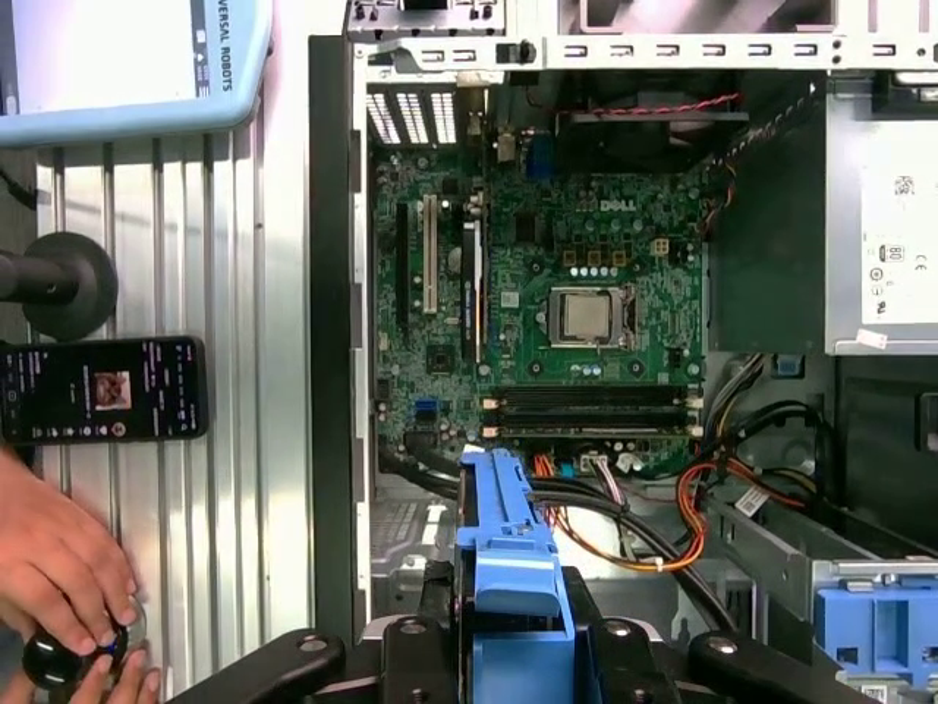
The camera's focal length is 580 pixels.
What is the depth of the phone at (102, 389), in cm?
44.8
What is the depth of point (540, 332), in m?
0.43
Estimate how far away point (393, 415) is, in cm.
43.4
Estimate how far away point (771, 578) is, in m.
0.33
